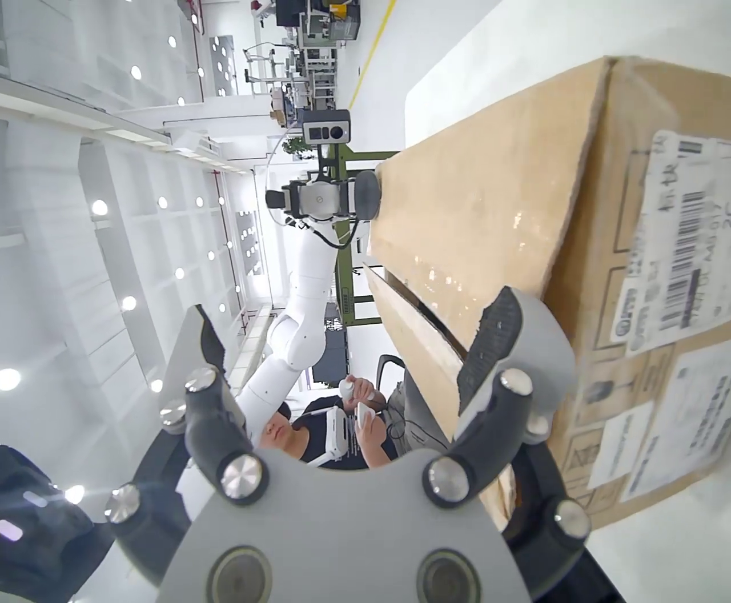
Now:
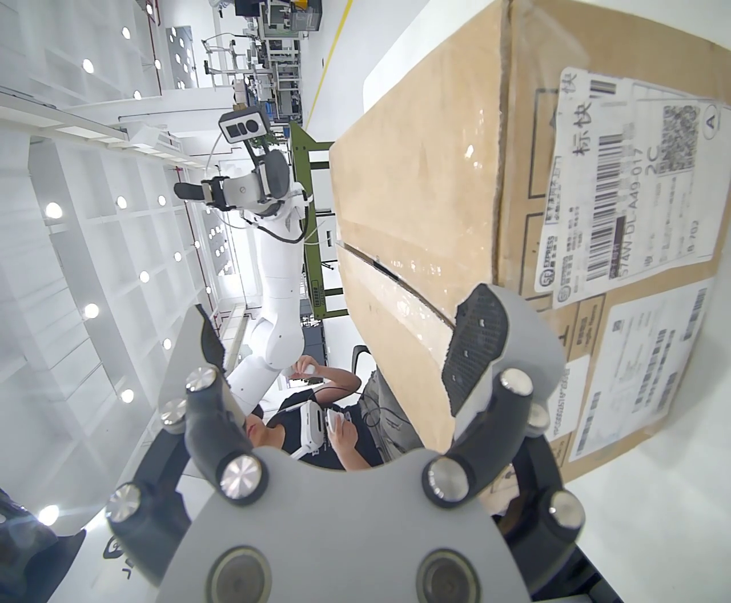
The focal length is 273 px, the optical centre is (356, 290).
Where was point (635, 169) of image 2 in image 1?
[714, 223]
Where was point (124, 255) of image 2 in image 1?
[163, 252]
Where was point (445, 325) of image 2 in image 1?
hidden
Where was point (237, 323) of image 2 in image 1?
[263, 322]
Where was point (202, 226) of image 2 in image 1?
[235, 228]
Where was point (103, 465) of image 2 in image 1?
[129, 450]
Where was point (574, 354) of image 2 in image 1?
[639, 400]
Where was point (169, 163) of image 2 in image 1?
[208, 167]
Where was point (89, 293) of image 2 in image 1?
[129, 286]
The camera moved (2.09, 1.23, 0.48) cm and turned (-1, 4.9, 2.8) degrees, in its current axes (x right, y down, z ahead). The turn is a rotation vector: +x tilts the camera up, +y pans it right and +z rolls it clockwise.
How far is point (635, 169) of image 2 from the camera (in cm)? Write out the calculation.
Same point in image 1: (714, 223)
Lens distortion: too large to triangulate
Estimated depth ~ 9.1 cm
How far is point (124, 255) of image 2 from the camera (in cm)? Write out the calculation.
Same point in image 1: (163, 252)
Lens distortion: too large to triangulate
Estimated depth ~ 461.7 cm
